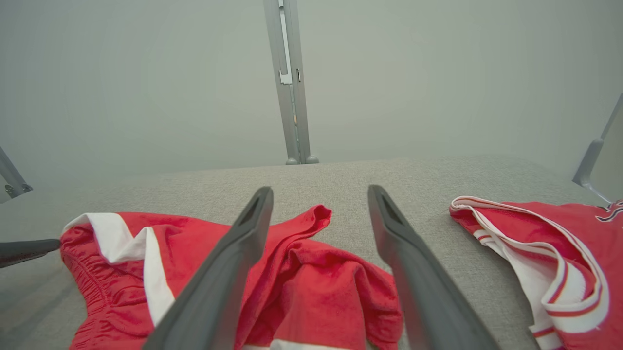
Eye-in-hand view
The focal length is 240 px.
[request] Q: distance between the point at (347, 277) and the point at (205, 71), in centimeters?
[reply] about 67.9 cm
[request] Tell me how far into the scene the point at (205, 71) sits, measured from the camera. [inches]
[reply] about 25.4 in
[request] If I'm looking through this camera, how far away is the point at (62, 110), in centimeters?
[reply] about 69.2 cm
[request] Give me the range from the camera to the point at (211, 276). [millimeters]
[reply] about 66 mm
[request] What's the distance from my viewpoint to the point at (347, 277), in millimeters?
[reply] about 147 mm
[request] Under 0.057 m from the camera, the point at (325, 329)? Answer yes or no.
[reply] no
